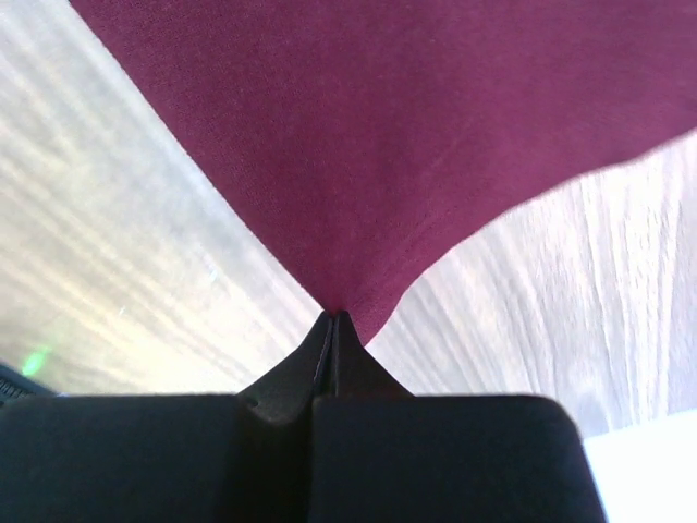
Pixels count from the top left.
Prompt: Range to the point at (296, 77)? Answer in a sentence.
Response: The point at (296, 77) appears at a camera distance of 13.5 cm.

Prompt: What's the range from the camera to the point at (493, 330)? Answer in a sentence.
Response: In this image, the depth of the point at (493, 330) is roughly 23.1 cm.

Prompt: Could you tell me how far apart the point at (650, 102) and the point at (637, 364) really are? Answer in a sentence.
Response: The vector from the point at (650, 102) to the point at (637, 364) has a length of 18.5 cm.

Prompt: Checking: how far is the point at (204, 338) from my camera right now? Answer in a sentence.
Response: In camera coordinates, the point at (204, 338) has a depth of 21.3 cm.

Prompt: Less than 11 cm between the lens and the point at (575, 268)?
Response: No

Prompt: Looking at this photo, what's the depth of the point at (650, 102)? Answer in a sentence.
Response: The point at (650, 102) is at a depth of 15.0 cm.

